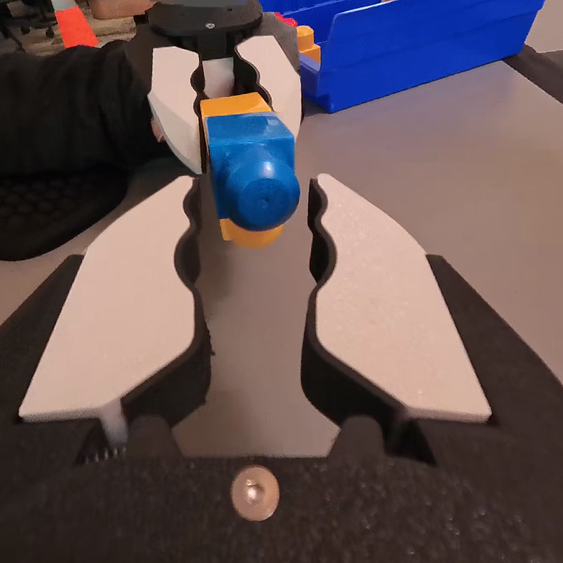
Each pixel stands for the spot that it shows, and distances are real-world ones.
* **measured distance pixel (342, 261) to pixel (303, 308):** 0.164 m
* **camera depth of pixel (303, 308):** 0.256 m
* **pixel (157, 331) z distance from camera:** 0.076 m
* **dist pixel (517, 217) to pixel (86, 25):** 2.307 m
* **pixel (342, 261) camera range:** 0.093 m
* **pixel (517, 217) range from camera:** 0.295 m
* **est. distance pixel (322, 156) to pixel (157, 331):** 0.312 m
